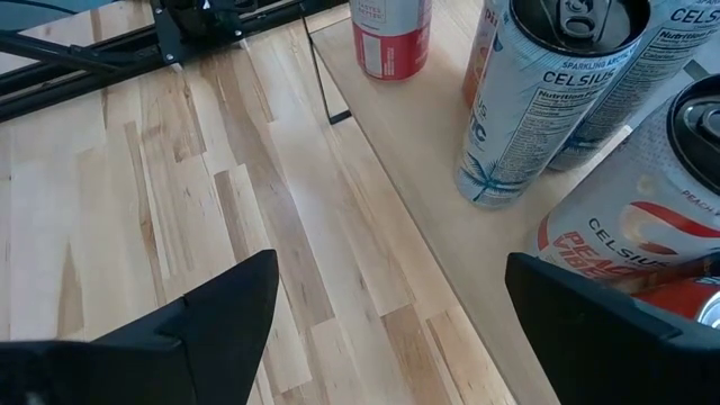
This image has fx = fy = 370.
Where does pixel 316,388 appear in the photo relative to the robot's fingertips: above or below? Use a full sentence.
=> Pixel 316,388 appears below the robot's fingertips in the photo.
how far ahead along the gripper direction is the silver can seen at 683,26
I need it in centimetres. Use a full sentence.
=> The remaining forward travel before the fingers are even with the silver can seen at 683,26 is 8.3 cm.
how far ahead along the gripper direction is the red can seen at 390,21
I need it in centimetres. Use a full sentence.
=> The remaining forward travel before the fingers are even with the red can seen at 390,21 is 20.3 cm.
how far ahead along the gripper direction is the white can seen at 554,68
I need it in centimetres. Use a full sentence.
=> The remaining forward travel before the fingers are even with the white can seen at 554,68 is 6.1 cm.
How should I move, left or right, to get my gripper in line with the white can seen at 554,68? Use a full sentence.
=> In the photo, the white can seen at 554,68 is found to the right of the gripper.
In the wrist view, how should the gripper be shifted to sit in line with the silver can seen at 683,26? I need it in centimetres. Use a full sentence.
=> The sideways and vertical offset from the gripper's axis to the silver can seen at 683,26 is 13.0 cm to the right and 7.3 cm up.
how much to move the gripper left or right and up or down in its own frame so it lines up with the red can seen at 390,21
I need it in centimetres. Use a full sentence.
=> In the gripper's frame, pointing the fingers straight at the red can seen at 390,21 calls for a shift of 0.6 cm to the right and 8.7 cm up.
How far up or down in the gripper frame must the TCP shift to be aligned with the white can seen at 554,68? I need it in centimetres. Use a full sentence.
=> The TCP, moving up or down in the gripper frame to center on the white can seen at 554,68, needs to go 5.5 cm up.
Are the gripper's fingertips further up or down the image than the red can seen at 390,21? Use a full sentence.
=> In the image, the gripper's fingertips appear further down.
